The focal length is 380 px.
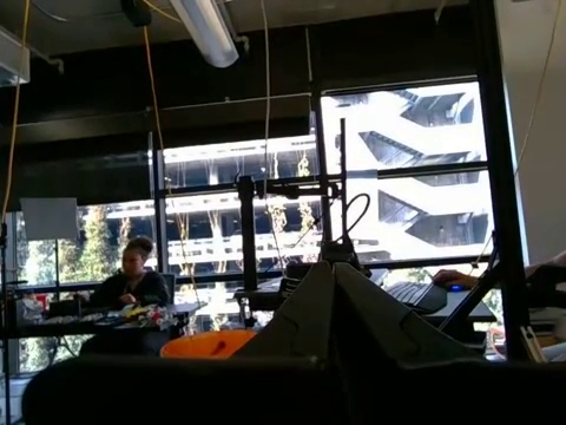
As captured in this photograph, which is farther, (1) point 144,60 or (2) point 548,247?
(1) point 144,60

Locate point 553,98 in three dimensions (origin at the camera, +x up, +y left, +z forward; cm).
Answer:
(90.2, -214.6, 298.6)

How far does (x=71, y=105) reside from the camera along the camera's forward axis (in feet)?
11.548

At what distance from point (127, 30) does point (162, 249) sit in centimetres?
194.2

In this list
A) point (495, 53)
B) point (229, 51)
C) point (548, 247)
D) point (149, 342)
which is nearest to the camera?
point (495, 53)

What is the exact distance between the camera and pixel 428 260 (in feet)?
11.046

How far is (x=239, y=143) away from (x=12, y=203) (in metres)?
2.188

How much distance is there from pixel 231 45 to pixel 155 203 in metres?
1.597

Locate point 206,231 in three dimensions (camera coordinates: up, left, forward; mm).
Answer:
(-176, 683, 3440)

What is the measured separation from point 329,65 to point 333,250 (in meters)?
3.078

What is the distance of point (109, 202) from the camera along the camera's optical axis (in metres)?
3.475

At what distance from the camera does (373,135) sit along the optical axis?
3.430m

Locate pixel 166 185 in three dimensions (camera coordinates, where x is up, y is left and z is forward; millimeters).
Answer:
(242, 1062, 3503)

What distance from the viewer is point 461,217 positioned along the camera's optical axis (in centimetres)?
336.5

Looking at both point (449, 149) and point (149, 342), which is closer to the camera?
point (149, 342)

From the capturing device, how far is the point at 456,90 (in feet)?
11.064

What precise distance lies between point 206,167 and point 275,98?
87.7cm

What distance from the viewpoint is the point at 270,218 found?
10.731 feet

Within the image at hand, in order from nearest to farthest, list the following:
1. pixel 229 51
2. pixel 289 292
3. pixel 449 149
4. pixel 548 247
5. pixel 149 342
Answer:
pixel 289 292
pixel 149 342
pixel 229 51
pixel 548 247
pixel 449 149

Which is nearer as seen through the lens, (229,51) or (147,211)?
(229,51)

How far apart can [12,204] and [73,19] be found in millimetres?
1751

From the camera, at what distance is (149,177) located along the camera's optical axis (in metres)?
3.473

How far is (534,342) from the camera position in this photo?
68.3 centimetres
